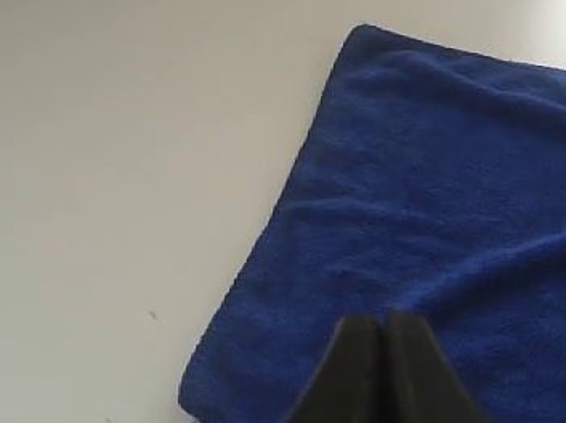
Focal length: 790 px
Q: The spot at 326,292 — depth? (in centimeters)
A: 37.5 centimeters
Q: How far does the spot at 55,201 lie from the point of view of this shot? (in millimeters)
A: 452 millimeters
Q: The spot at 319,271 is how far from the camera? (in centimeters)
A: 38.5 centimeters
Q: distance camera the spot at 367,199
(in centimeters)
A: 41.6 centimeters
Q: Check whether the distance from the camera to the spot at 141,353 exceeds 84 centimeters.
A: no
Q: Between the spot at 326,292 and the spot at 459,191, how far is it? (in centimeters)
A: 9.6 centimeters
